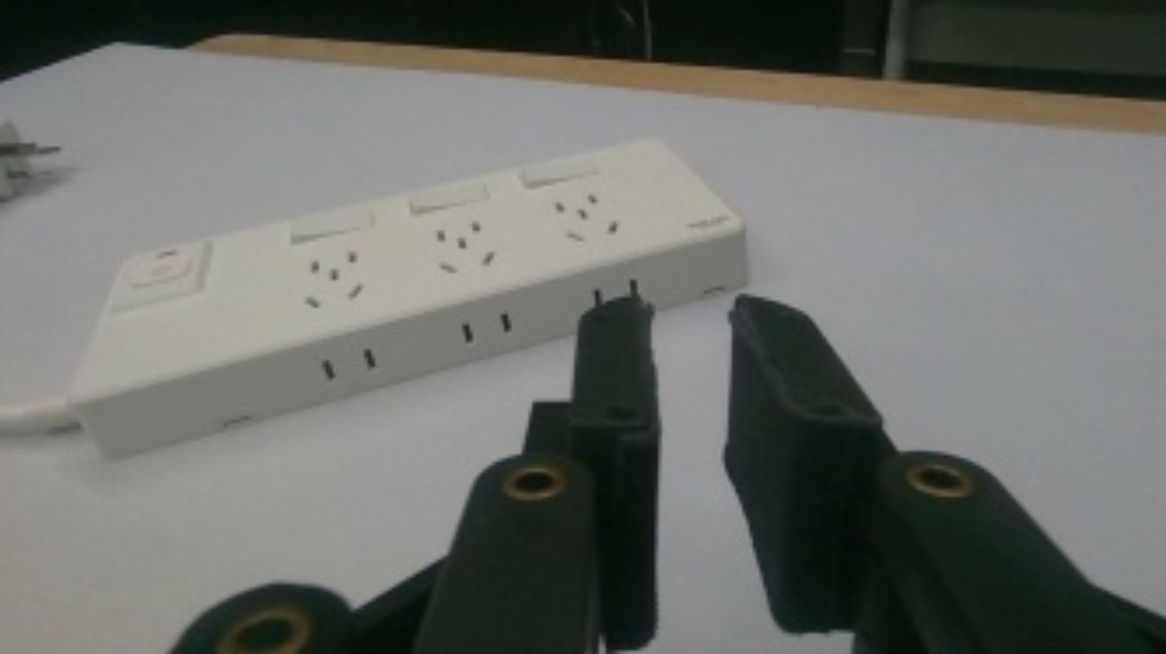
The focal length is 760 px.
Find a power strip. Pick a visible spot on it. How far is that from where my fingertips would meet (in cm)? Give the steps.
Where the fingertips would meet: pixel (665, 355), depth ≈ 11.2 cm
Power strip: pixel (274, 320), depth ≈ 24.1 cm
Ahead = object depth - fingertip depth = 24.1 - 11.2 = 12.9 cm
Right of the fingertips ≈ -11.3 cm
Down from the fingertips ≈ -0.4 cm
Distance = sqrt(ahead^2 + right^2 + down^2) = sqrt(12.9^2 + (-11.3)^2 + (-0.4)^2) = 17.2 cm
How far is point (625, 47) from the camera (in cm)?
199.9
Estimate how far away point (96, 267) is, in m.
0.33
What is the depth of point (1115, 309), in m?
0.24
